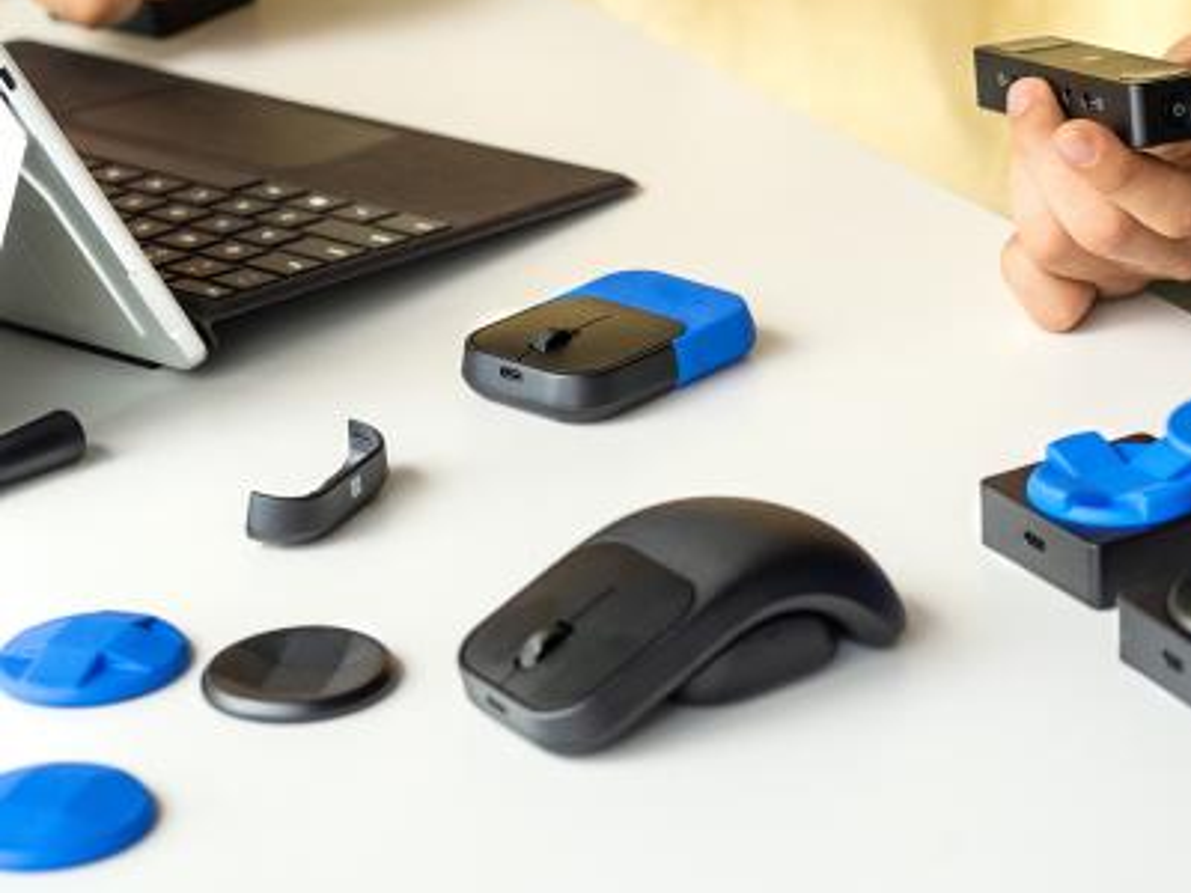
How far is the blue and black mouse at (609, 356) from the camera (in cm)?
154.3
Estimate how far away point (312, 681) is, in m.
1.349
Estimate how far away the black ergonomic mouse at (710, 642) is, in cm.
132.9
